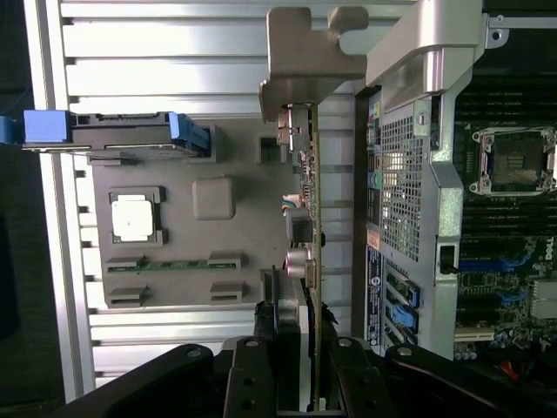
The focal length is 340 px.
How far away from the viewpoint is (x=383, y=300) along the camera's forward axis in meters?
0.387

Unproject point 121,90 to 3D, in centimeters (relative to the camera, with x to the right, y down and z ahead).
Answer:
(-17.0, -13.4, 37.0)

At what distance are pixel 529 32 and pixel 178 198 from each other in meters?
0.332

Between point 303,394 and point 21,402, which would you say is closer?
point 303,394

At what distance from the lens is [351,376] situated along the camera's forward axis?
0.085 meters

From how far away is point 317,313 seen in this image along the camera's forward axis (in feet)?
0.388

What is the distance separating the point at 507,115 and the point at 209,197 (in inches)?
13.23

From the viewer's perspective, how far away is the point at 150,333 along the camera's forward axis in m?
0.402

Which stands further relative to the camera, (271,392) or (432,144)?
(432,144)

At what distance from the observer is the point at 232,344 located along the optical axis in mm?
111

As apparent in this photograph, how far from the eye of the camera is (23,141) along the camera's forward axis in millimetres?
224

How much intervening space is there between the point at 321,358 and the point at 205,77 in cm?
33.3

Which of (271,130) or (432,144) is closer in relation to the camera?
(432,144)

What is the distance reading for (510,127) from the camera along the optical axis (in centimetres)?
36.9

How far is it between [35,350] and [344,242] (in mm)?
1465

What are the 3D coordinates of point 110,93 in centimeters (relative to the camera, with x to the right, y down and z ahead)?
(-18.3, -13.0, 37.0)

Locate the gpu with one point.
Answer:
(312, 217)

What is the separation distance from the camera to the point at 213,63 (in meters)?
0.369
